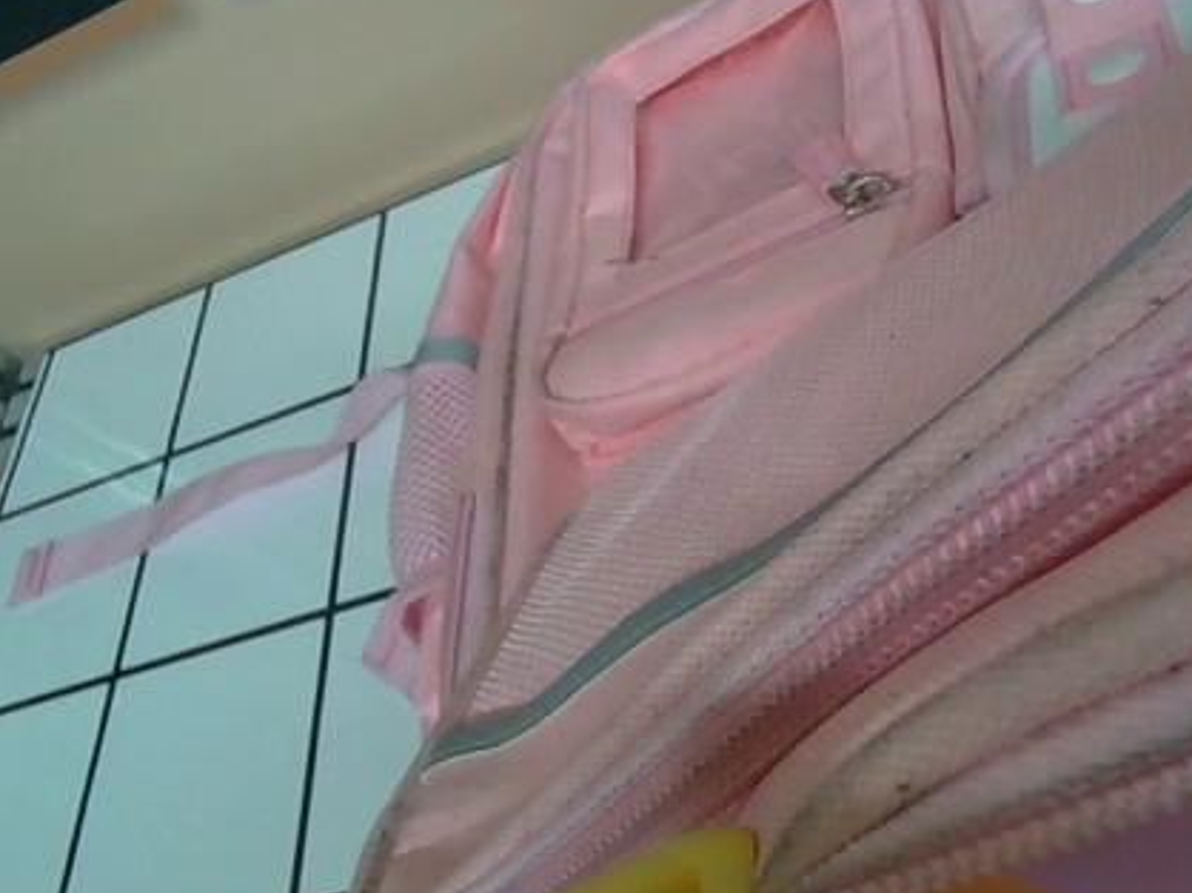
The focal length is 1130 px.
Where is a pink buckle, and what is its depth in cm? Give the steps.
Pixel: (1105, 15)
Endpoints: (1050, 47), (1166, 16)
Apparent size = √((1166 − 1050)² + (47 − 16)²) = 120 px
Physical size ≈ 2.8 cm
Depth = focal length × physical size ÷ apparent size = 1130 × 2.8 ÷ 120 = 26.4 cm
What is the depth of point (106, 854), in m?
0.374
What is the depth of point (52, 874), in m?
0.379
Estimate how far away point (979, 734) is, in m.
0.074
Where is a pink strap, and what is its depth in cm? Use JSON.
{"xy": [61, 563], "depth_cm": 46.5}
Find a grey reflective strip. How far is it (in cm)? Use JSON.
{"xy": [440, 349], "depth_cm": 36.1}
